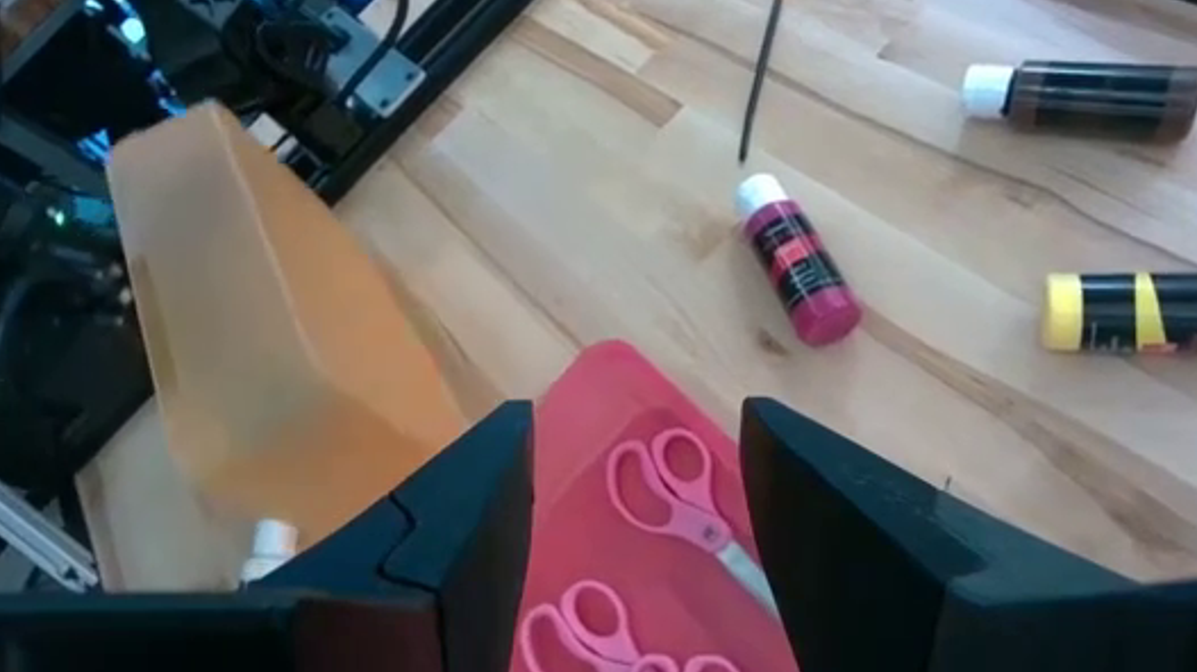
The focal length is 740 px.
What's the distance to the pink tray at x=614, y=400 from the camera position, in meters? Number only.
0.394

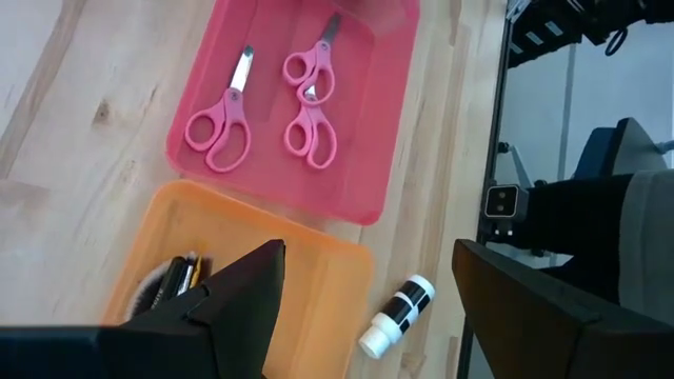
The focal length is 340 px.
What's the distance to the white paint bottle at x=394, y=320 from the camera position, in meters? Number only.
0.354

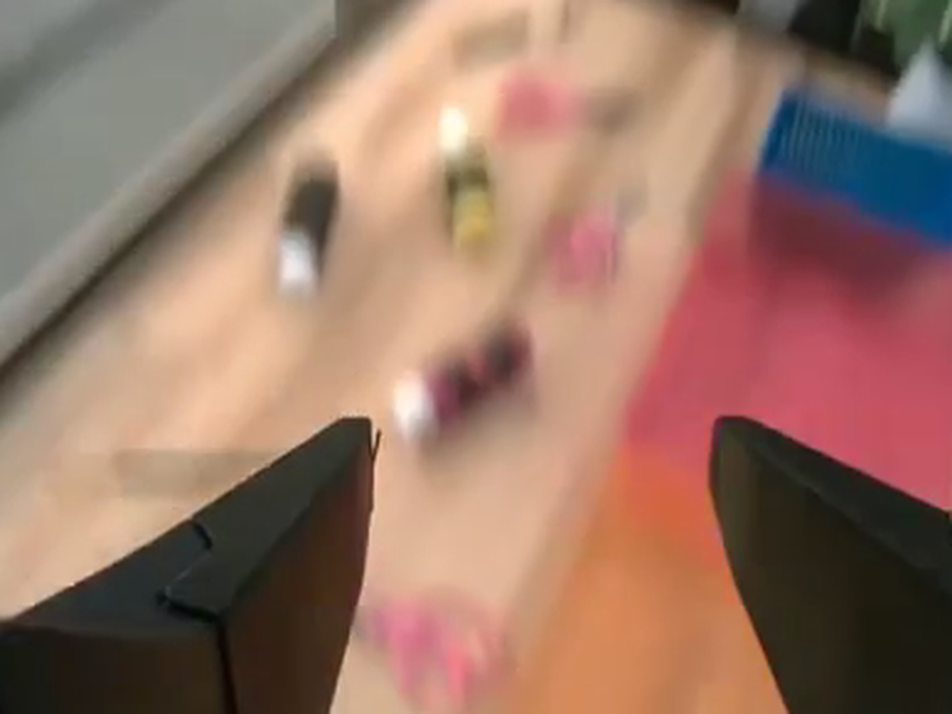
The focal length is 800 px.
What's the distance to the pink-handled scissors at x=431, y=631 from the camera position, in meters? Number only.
0.429

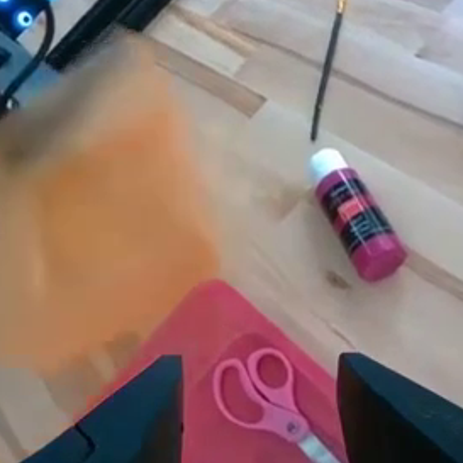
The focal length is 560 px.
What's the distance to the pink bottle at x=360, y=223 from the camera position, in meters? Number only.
0.357

